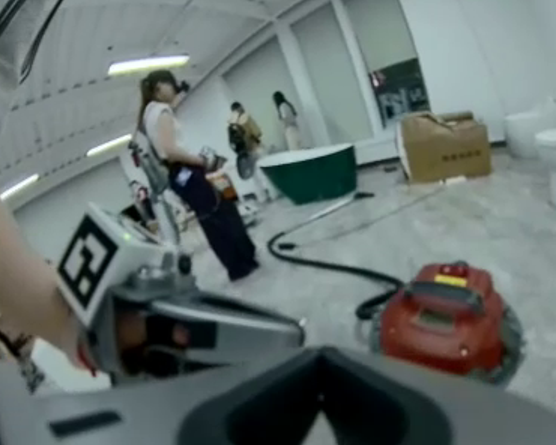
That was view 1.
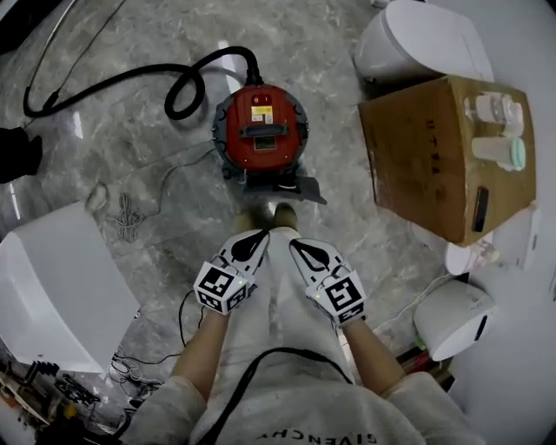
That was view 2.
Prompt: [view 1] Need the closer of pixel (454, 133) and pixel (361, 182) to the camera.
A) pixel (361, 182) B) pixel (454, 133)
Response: B)

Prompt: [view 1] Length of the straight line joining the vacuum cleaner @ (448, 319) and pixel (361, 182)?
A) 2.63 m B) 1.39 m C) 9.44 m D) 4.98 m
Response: A)

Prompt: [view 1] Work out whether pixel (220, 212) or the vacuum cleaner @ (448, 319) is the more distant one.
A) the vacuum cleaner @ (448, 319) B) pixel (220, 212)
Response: B)

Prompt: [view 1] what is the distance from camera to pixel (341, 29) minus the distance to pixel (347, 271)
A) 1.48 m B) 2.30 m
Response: A)

